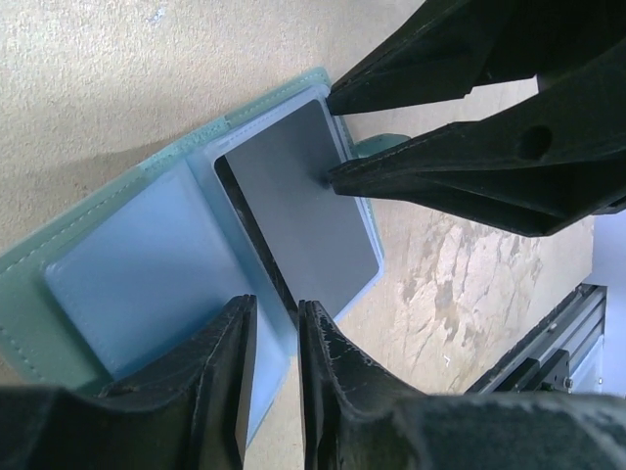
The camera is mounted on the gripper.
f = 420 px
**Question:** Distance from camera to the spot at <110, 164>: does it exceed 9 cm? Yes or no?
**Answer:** yes

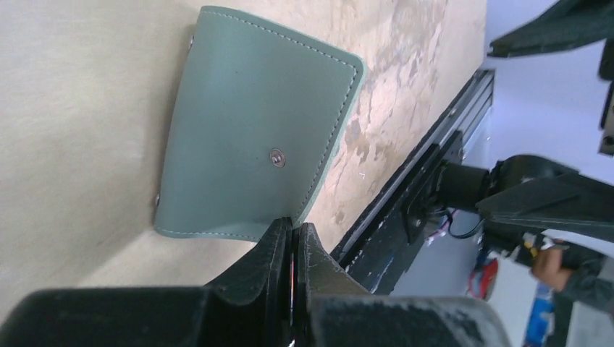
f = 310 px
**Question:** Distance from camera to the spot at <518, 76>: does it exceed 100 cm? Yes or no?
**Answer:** no

